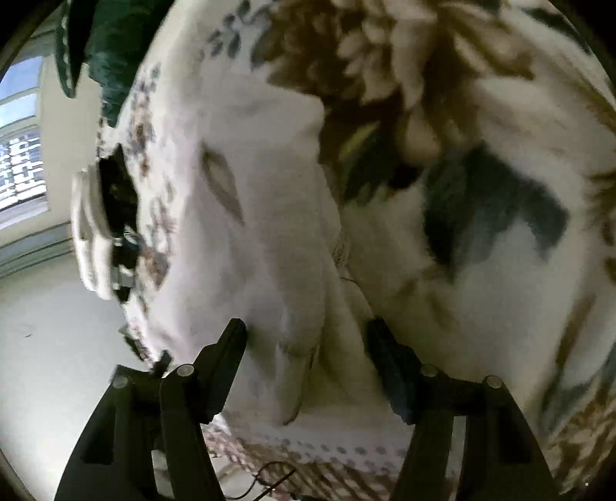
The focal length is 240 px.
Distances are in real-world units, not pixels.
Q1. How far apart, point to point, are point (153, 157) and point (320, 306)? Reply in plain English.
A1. Just about 31.6 centimetres.

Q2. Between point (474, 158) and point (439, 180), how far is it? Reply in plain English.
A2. My estimate is 1.9 centimetres.

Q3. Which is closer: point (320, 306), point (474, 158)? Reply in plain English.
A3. Point (474, 158) is nearer the lens.

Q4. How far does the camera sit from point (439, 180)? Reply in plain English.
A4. 8.1 centimetres, roughly.

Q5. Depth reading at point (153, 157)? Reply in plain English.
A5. The camera is 26.0 centimetres from point (153, 157).

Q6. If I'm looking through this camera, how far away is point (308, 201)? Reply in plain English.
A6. Maybe 9.9 centimetres.

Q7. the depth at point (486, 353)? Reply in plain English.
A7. 7.8 centimetres from the camera.

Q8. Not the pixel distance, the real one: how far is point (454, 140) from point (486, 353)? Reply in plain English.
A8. approx 9.4 centimetres

